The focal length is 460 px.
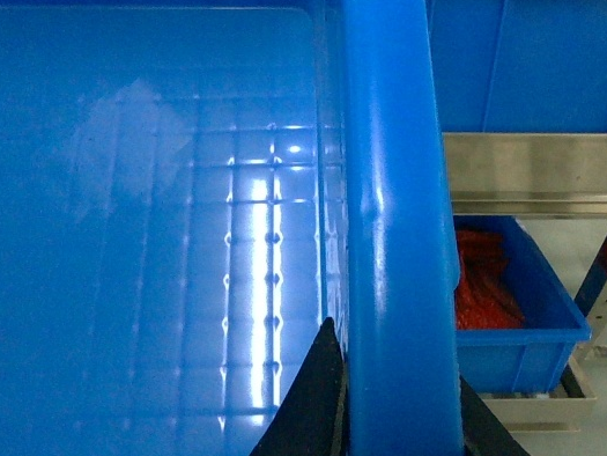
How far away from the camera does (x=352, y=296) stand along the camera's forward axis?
7.4 centimetres

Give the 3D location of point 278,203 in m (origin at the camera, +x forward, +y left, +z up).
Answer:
(0.248, 0.013, 0.013)

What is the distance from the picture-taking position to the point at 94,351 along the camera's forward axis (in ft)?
0.738

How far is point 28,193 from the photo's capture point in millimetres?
252

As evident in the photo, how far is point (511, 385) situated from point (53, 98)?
0.894 metres

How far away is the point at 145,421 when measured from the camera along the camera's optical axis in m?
0.216

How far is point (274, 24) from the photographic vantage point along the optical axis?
28.1cm

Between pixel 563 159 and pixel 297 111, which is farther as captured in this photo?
pixel 563 159

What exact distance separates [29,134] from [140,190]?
72mm

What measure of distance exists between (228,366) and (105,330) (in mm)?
61

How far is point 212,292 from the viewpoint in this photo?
23.2cm

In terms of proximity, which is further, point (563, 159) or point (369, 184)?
point (563, 159)

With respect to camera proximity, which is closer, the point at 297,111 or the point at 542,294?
the point at 297,111

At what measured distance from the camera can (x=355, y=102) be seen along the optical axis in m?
0.084

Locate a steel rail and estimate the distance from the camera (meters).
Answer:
(569, 174), 0.492 meters

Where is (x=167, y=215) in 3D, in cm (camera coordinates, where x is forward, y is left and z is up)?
(24.3, 7.0, 0.6)

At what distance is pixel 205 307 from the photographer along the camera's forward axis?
0.229 m

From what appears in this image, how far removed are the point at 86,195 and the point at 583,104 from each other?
0.458 meters
